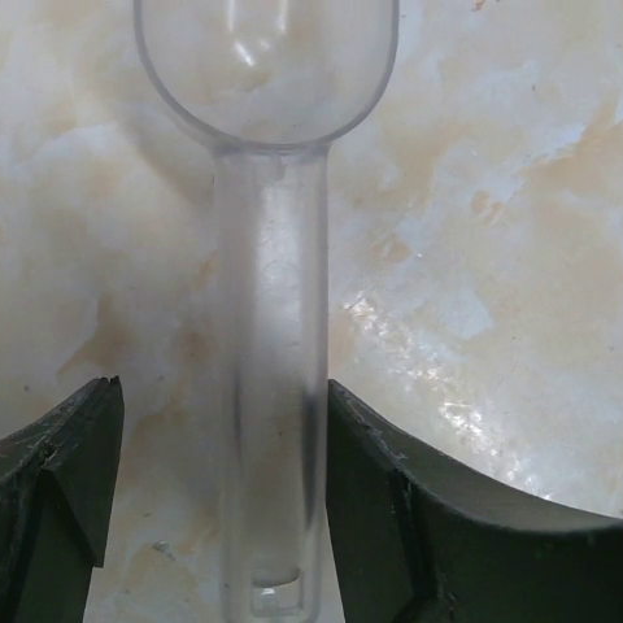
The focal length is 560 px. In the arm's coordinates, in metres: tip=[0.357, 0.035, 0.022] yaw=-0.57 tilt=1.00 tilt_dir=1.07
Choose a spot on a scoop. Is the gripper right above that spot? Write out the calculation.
Scoop: pixel (265, 68)
Where the gripper would land: (218, 392)
Error right in the image: about 0.014 m
Error up in the image: about 0.092 m
Image right, in the arm's axes = (cos(yaw), sin(yaw)) = (cos(-0.57), sin(-0.57)) = (0.842, -0.540)
Image up, in the arm's axes = (-sin(yaw), cos(yaw)) = (0.540, 0.842)
Move = error right * image right + error up * image up = 0.014 * (0.842, -0.540) + 0.092 * (0.540, 0.842) = (0.061, 0.070) m
Goal = tip + move = (0.357, 0.035) + (0.061, 0.070) = (0.418, 0.105) m
Distance to move = sqrt(0.061^2 + 0.070^2) = 0.093 m
Lined up (within 0.02 m)? 0.093 >= 0.02, so no
